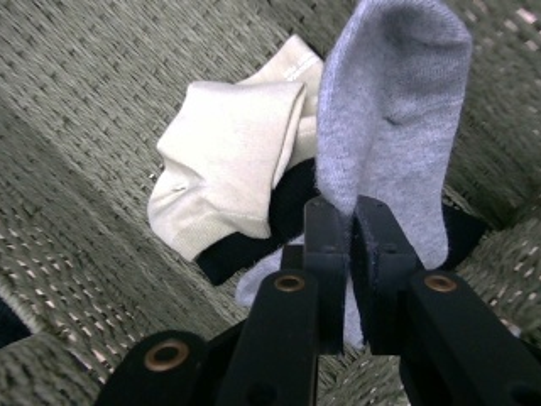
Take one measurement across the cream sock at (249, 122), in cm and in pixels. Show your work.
Real size: about 14.7 cm
Edges: (176, 251), (298, 39)
Size in the image = sqrt((298 - 176)^2 + (251 - 39)^2) = 245 px
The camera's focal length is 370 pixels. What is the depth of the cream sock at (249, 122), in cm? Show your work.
Depth = focal length * real size / size in the image = 370 * 14.7 / 245 = 22.2 cm
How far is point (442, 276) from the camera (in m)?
0.075
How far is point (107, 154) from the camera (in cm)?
24.8
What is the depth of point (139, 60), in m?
0.244
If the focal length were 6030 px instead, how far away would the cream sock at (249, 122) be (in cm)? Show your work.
Depth = focal length * real size / size in the image = 6030 * 14.7 / 245 = 361.8 cm
